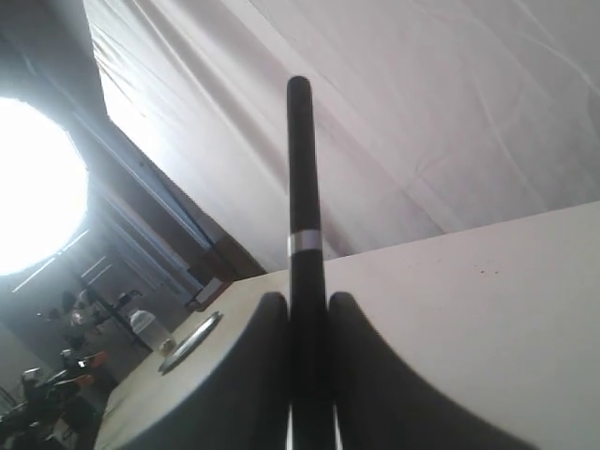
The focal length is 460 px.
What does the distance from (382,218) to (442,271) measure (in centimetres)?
42.8

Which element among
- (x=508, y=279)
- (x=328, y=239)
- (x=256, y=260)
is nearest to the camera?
(x=508, y=279)

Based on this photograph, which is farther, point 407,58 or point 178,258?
point 178,258

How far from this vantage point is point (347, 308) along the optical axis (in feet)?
0.345

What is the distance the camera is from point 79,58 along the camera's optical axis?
2.501m

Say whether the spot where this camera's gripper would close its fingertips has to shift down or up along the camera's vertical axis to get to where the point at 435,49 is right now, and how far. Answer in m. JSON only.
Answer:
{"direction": "up", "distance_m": 0.213}

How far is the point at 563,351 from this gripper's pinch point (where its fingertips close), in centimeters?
23.4

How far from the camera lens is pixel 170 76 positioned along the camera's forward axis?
1.268 metres

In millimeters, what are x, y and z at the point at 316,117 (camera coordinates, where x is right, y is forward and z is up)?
(32, 840, 158)

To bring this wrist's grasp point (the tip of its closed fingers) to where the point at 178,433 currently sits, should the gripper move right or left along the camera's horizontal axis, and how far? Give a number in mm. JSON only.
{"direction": "left", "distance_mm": 18}

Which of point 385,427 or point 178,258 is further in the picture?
point 178,258

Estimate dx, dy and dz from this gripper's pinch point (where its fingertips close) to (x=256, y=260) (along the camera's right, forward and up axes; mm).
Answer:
(-202, 2054, -228)

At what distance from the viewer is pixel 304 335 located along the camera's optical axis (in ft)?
0.337

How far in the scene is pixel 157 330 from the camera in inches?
71.03

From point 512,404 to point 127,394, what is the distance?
1.772m

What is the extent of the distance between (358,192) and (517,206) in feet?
1.132

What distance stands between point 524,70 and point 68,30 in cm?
243.2

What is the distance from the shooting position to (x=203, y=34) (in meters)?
0.939

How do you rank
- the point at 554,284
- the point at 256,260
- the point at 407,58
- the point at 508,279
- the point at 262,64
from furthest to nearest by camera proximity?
the point at 256,260
the point at 262,64
the point at 407,58
the point at 508,279
the point at 554,284

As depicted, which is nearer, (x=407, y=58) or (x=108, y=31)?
(x=407, y=58)

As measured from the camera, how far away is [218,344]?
113.7cm

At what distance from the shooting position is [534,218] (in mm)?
443

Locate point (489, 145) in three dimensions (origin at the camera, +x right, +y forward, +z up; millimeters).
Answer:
(239, 583, 74)

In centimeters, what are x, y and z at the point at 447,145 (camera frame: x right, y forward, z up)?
(20.4, 63.7, 8.1)

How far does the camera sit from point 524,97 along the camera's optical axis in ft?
1.635

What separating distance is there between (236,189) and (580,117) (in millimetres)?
1194
